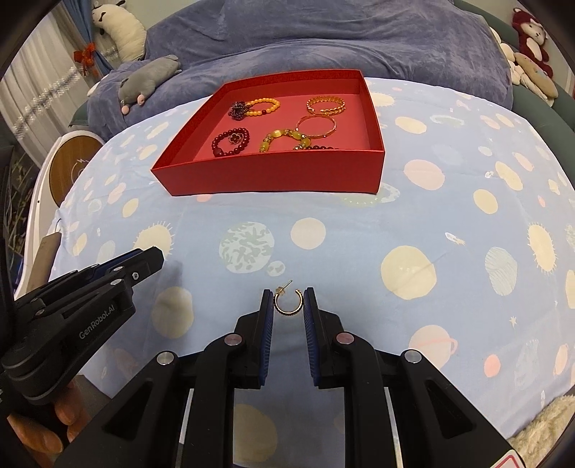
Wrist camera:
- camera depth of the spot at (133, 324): 170 millimeters
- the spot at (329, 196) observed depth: 203 millimeters
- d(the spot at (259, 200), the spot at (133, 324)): 180 millimeters
